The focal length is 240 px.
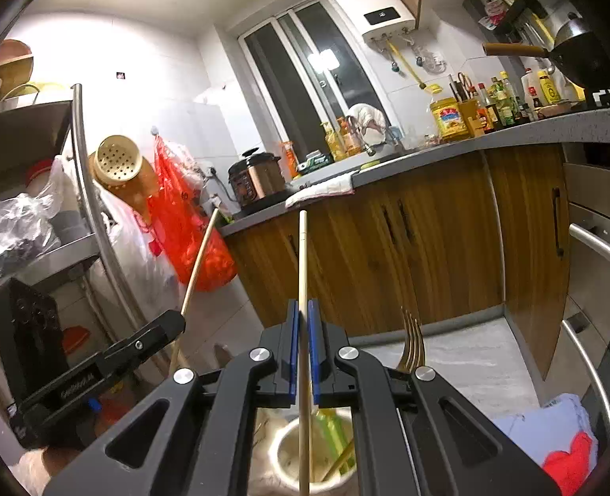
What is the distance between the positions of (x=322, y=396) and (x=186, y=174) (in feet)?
3.278

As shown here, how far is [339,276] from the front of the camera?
1.009 metres

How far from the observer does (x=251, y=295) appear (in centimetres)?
122.1

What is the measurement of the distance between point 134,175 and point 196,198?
285mm

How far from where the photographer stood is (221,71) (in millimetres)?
1274

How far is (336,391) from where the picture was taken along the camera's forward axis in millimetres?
64

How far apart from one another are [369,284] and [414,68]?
123.9 cm

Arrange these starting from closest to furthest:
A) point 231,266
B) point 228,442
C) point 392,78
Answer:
point 228,442 < point 231,266 < point 392,78

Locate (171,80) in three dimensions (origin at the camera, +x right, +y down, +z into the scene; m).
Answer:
(-0.776, -0.986, 1.011)

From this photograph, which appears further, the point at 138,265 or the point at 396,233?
the point at 396,233

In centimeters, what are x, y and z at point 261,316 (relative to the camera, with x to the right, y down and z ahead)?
(-23.3, 36.6, 125.3)

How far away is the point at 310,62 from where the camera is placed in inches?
53.10

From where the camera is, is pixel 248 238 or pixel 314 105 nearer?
pixel 248 238

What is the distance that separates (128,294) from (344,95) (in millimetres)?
1610

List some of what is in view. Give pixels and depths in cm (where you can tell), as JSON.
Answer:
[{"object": "pressure cooker", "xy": [258, 174], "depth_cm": 111.7}, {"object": "thin gold handle", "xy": [341, 459]}]

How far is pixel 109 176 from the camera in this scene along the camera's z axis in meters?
0.629

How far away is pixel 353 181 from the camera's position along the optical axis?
832 millimetres

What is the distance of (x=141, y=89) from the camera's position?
82.0 cm
